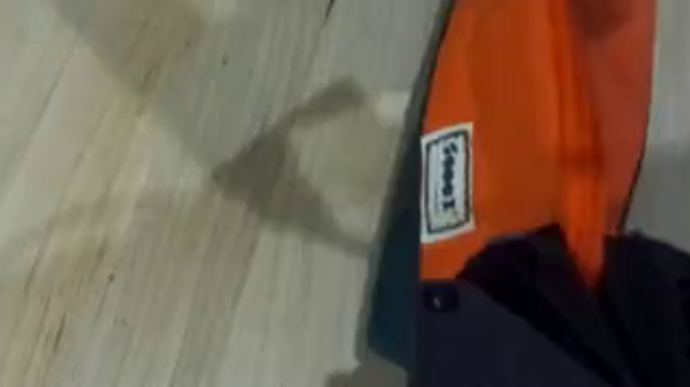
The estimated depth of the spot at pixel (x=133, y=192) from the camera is 29.7 cm.
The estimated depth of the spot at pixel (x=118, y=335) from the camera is 27.5 cm.
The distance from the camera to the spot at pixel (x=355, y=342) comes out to 28.0 cm.
